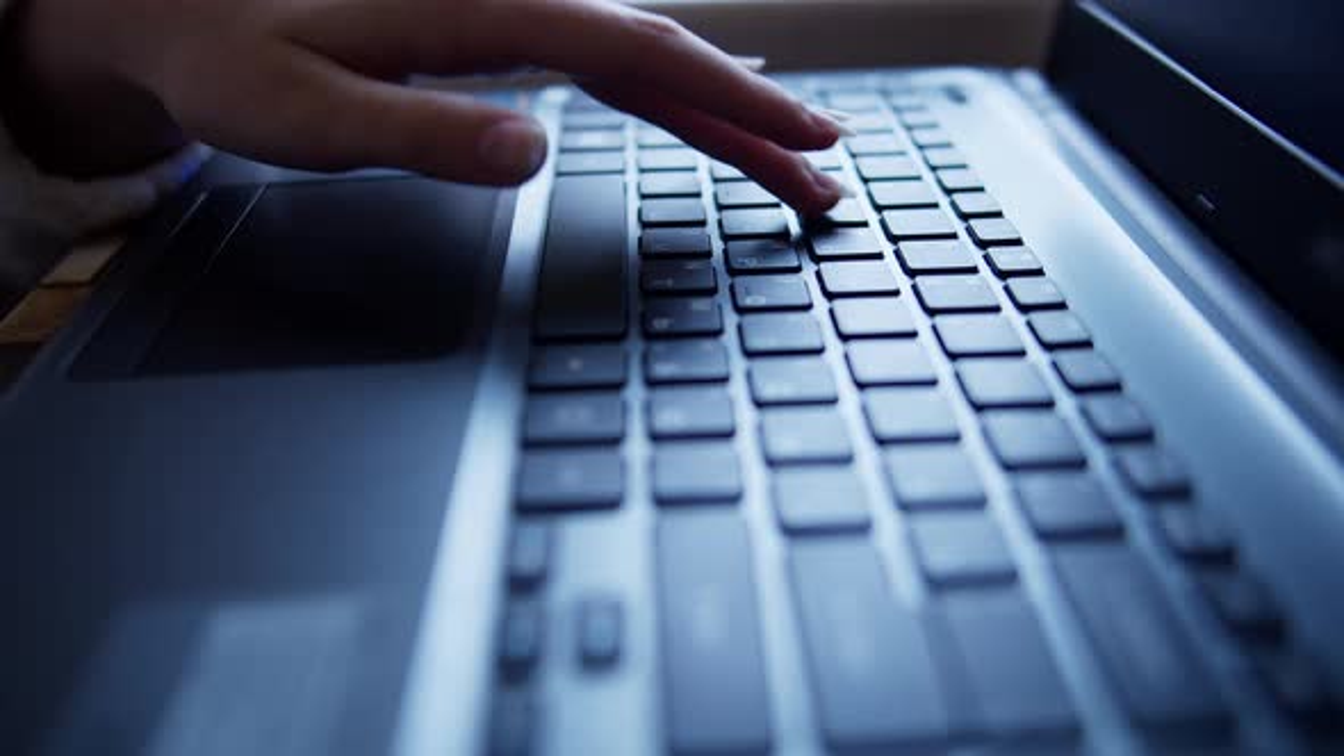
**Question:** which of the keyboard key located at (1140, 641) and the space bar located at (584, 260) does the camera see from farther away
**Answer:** The space bar.

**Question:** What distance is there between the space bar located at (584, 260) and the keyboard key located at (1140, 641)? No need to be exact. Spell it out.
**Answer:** Thirteen centimetres.

